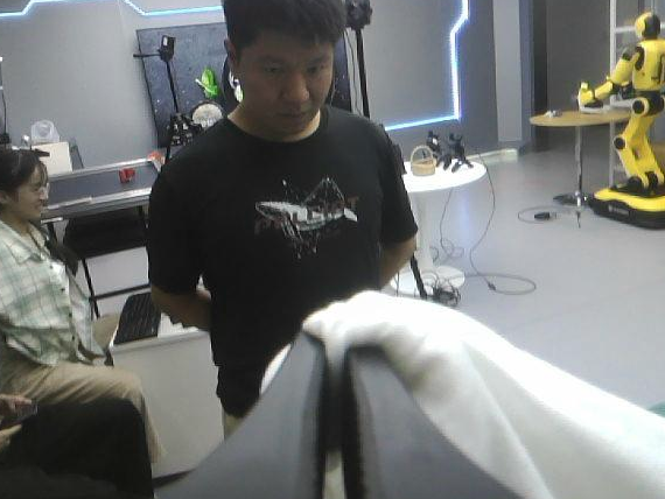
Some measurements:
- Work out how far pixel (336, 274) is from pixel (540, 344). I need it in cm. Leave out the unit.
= 168
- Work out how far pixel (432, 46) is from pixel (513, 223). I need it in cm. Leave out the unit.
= 167
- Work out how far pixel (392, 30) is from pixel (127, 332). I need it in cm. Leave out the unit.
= 338
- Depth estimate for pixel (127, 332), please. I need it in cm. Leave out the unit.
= 193
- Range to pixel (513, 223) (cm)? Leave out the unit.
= 378
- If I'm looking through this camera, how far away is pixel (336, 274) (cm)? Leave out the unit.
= 92
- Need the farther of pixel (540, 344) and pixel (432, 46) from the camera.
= pixel (432, 46)
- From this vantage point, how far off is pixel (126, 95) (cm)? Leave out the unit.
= 433
